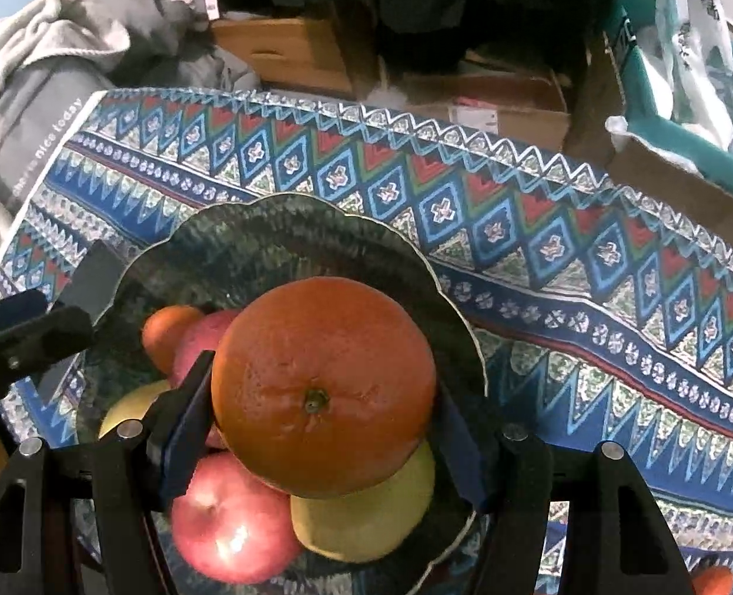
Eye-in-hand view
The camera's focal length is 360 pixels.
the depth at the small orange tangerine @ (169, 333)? Depth: 7.5 inches.
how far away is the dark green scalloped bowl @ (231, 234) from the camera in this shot 8.7 inches.
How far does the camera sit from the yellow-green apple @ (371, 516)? I'd say 4.8 inches.
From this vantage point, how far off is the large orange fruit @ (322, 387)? I'd say 3.2 inches.
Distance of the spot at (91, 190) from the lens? Depth: 11.3 inches.
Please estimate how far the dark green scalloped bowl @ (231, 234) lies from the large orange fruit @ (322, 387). That's roughly 6.7 inches.
